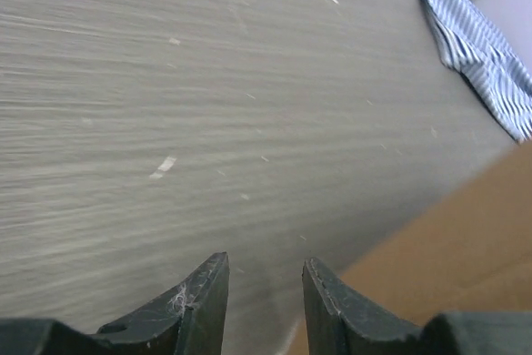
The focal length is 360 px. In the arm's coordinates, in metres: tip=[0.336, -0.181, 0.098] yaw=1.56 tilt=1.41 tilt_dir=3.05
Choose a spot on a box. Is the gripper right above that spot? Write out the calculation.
Box: at (480, 253)
Going straight down, the gripper lands at: (198, 306)
Error right in the picture ≈ 0.073 m
Error up in the picture ≈ 0.000 m
Picture right, in the arm's axes = (cos(yaw), sin(yaw)) = (cos(1.56), sin(1.56)) = (0.011, 1.000)
Picture up, in the arm's axes = (-sin(yaw), cos(yaw)) = (-1.000, 0.011)
Move = error right · picture right + error up · picture up = 0.073 · (0.011, 1.000) + 0.000 · (-1.000, 0.011) = (0.001, 0.073) m
Target = tip + move = (0.336, -0.181) + (0.001, 0.073) = (0.337, -0.108) m
Length of the move = √(0.001² + 0.073²) = 0.073 m
Lined up (within 0.02 m)? 0.073 ≥ 0.02, so no
